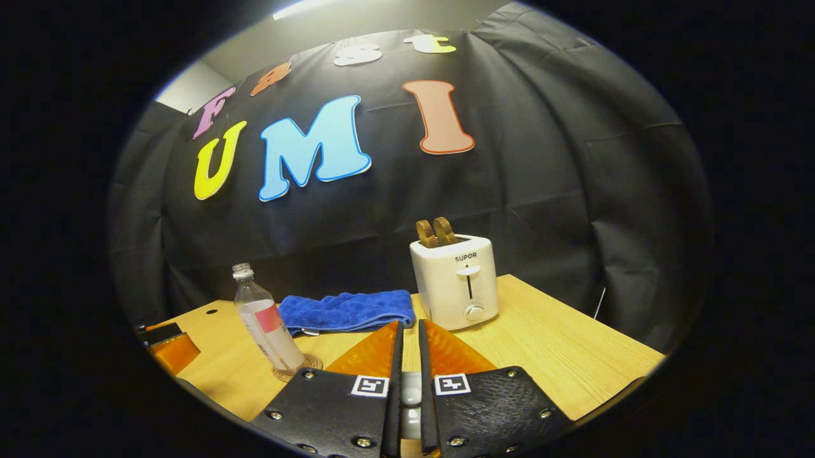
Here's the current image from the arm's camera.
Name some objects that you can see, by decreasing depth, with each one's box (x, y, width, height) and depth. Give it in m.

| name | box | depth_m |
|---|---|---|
| blue letter M | [259, 95, 112, 106] | 0.463 |
| blue towel | [279, 290, 136, 46] | 0.369 |
| white toaster | [409, 234, 90, 96] | 0.282 |
| clear plastic bottle | [232, 263, 73, 111] | 0.172 |

